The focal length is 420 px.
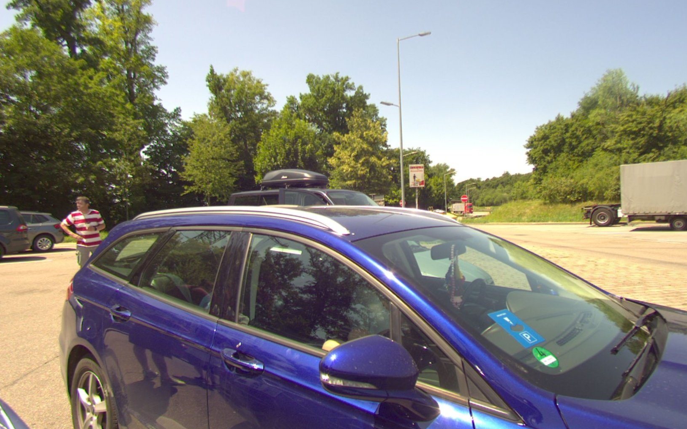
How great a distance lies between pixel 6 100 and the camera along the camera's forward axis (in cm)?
2628

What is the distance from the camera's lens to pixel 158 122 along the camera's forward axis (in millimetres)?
41165

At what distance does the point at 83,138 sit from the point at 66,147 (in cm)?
106

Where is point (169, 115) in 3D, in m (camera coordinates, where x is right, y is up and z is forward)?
(-17.89, 9.94, 42.94)

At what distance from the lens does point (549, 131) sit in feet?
157

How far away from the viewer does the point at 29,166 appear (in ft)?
79.7

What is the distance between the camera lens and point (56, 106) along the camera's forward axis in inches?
1066

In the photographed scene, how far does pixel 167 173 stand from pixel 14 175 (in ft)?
55.2

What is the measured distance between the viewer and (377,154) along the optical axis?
24.2 m

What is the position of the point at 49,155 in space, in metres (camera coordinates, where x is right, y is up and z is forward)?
(-18.27, 3.60, 25.85)

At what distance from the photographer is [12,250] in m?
12.9

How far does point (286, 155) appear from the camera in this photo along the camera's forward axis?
34601 millimetres

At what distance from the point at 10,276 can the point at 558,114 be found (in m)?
51.7

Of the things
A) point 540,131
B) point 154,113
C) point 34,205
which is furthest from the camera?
point 540,131

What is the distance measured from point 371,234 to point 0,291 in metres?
8.83

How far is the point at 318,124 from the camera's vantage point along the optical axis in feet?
236

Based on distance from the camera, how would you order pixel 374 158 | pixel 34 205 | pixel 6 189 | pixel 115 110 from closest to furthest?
1. pixel 374 158
2. pixel 6 189
3. pixel 34 205
4. pixel 115 110

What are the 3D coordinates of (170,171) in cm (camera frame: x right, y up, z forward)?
(-1743, 423, 4198)

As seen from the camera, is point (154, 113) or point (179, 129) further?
point (179, 129)

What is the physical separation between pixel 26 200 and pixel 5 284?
69.8 ft

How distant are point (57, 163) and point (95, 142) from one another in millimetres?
2635

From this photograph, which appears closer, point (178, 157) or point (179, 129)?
point (178, 157)
